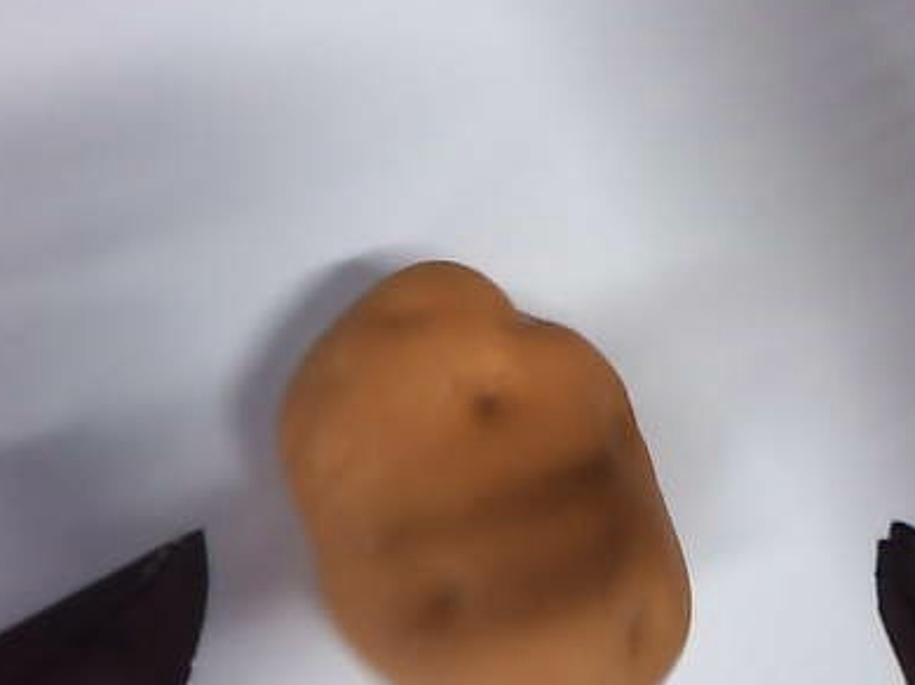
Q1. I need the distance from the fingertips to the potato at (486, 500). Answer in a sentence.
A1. From the end effector fingertips to the potato at (486, 500) it is 5.9cm.

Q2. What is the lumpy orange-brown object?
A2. A potato

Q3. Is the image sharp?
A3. No, it's rather blurry

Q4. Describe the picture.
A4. A brown potato rests on a pale white surface between two dark gripper tips at the edges of the view.

